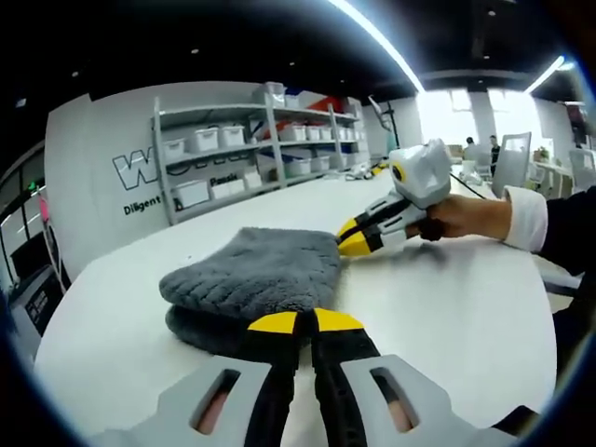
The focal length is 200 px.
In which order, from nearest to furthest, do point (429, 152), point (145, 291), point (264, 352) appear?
1. point (264, 352)
2. point (429, 152)
3. point (145, 291)

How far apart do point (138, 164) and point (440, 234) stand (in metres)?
2.92

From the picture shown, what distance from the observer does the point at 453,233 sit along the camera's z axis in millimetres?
251

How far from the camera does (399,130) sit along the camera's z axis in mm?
5156

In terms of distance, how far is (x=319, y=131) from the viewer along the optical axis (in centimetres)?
365.9

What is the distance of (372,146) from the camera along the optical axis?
18.588 ft

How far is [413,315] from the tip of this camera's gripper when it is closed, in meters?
0.12

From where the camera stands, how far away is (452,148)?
307.7cm

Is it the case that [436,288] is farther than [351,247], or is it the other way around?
[351,247]

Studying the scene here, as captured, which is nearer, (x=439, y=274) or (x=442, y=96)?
(x=439, y=274)

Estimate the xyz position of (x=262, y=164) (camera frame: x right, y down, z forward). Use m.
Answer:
(-0.697, -1.030, 3.304)

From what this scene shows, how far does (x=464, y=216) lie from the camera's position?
9.08 inches

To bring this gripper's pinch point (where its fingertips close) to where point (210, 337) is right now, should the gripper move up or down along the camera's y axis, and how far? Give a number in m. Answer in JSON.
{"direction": "down", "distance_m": 0.061}

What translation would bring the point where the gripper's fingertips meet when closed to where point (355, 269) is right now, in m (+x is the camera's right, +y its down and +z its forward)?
(0.077, 0.014, 0.139)

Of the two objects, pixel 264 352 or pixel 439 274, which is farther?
pixel 439 274

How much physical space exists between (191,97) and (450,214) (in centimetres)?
348.8

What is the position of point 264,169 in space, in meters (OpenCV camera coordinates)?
(-0.667, -0.936, 3.341)

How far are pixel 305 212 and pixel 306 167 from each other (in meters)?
3.20

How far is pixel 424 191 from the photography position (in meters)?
0.23

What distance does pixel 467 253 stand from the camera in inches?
8.51

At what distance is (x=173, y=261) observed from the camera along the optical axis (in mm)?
400

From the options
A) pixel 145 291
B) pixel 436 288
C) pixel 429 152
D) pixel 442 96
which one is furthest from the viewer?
pixel 442 96

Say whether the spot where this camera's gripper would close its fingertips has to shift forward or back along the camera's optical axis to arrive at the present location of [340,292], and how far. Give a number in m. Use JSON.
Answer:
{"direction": "forward", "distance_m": 0.097}

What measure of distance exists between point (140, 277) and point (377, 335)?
1.594ft

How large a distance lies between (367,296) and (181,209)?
2621 millimetres

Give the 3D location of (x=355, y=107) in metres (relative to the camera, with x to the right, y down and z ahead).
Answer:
(1.503, -3.264, 4.743)

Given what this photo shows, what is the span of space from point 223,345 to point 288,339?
0.369ft
